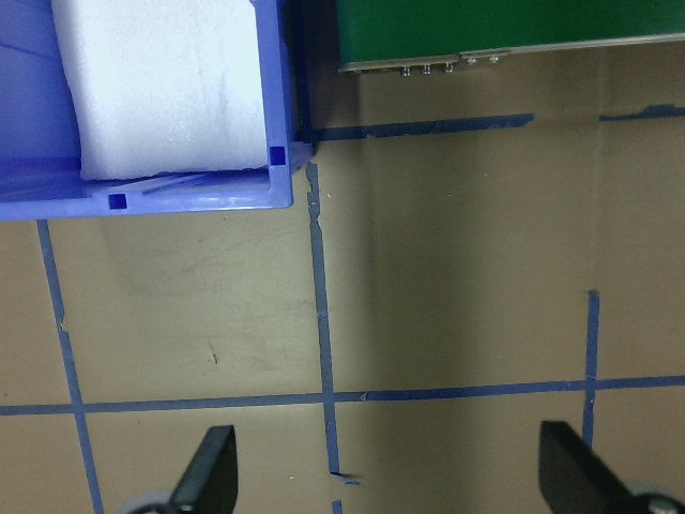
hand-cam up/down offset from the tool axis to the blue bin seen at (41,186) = Up: 8.6 cm
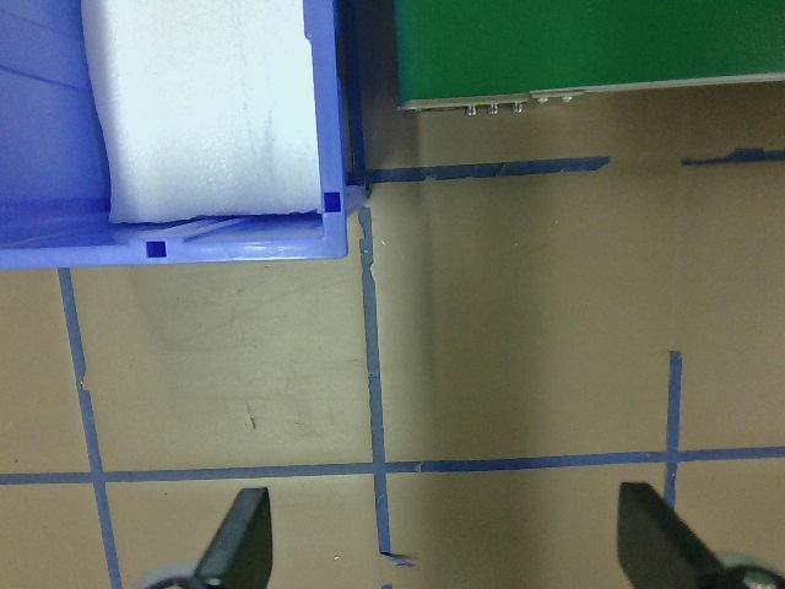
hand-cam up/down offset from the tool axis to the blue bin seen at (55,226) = Up: 7.9 cm
